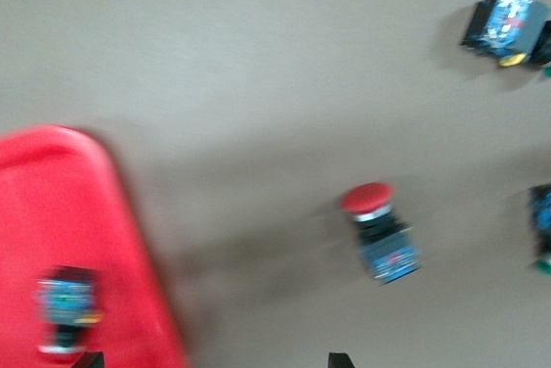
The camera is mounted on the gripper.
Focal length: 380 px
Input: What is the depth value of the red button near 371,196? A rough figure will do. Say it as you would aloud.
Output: Thirty-one centimetres
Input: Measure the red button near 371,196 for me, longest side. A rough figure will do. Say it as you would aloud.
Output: Four centimetres
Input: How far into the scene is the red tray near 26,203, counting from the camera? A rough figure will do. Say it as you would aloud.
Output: Thirty-one centimetres
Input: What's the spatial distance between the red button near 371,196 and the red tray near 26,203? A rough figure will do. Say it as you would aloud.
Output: Twenty-eight centimetres
